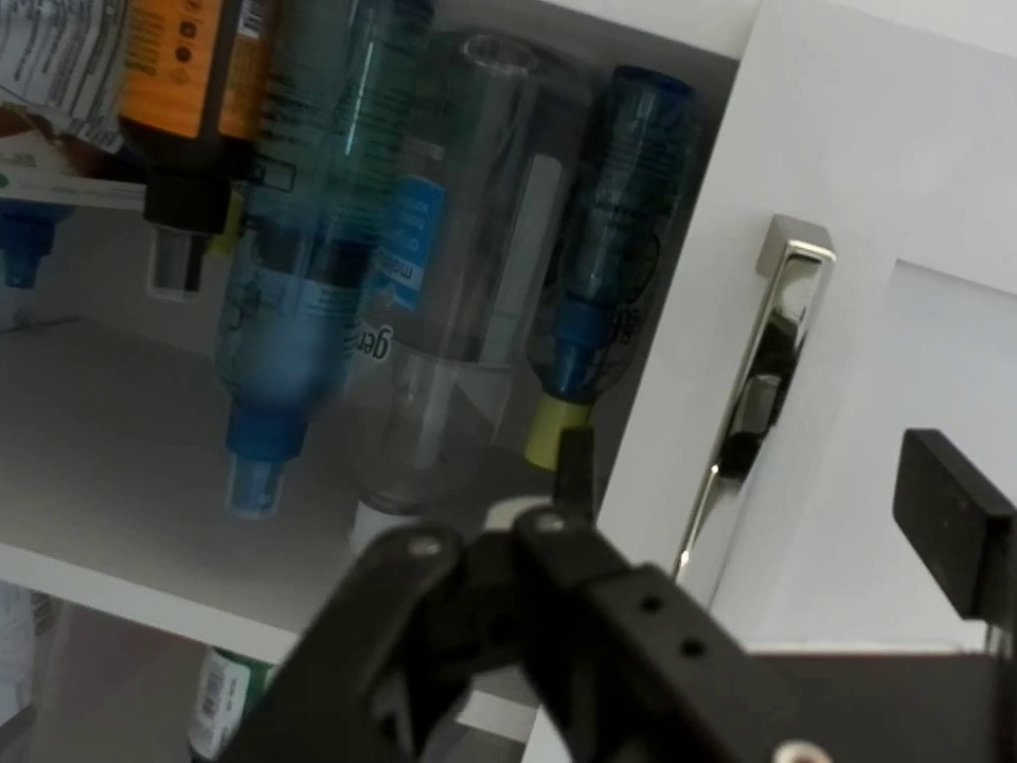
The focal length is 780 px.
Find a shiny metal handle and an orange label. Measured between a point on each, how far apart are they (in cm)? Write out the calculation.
Shiny metal handle: at (795, 263), depth: about 18.7 cm
Orange label: at (183, 38), depth: about 24.5 cm
Difference in the image plane: about 19.5 cm
Depth difference = 24.5 - 18.7 = 5.8 cm
Straight-line distance = sqrt(difference in the image plane^2 + depth difference^2) = sqrt(19.5^2 + 5.8^2) = 20.3 cm
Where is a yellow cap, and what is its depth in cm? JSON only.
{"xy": [559, 409], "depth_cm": 33.4}
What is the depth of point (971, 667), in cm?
9.3
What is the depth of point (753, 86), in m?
0.208
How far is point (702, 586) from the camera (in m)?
0.226
